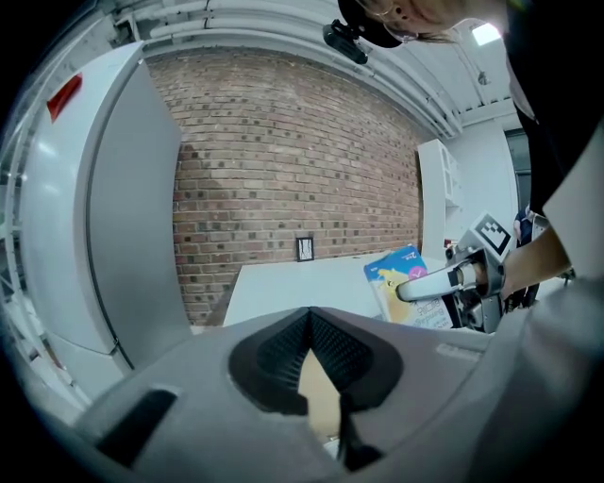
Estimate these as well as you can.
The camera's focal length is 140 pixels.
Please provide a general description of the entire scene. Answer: The photo is a wide, fisheye view of an indoor room with a brick wall, a white table and a tall, pale grey cabinet-like unit on the left. A gripper fills the foreground, while a person in dark clothing leans in on the right beside another gripper device. A colourful blue, yellow and white package lies near that device.
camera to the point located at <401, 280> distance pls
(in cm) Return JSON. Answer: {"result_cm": 17.0}
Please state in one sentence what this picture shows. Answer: The picture shows a gripper's fisheye view of a white table before a brick wall, with a person and a second gripper device near a colourful package on the right.
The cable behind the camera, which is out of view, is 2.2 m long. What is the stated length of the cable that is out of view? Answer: 2.2 m
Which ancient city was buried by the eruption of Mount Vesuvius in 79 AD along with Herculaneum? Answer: The city of Pompeii was buried along with Herculaneum.
